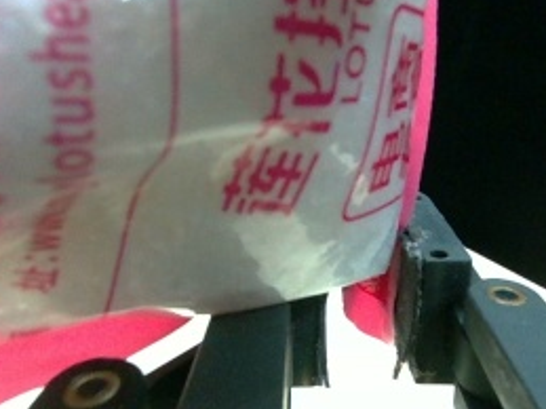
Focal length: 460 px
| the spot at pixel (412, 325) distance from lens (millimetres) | 76 |
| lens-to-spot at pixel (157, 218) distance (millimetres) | 62 |
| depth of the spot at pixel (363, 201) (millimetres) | 69 |
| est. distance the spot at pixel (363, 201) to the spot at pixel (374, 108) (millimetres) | 15 |
